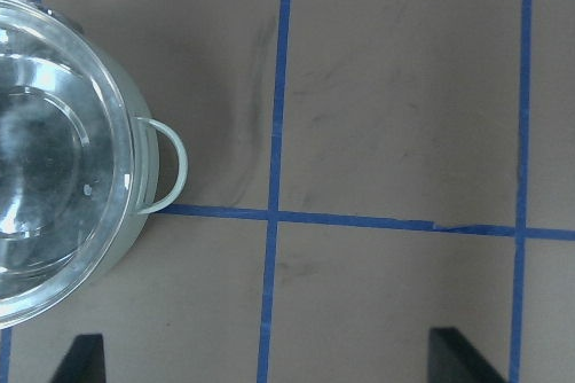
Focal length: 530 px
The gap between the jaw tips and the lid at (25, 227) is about 283 mm.
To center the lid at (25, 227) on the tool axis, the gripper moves 159 mm left and 23 mm down.
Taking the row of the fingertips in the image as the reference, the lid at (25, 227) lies above it.
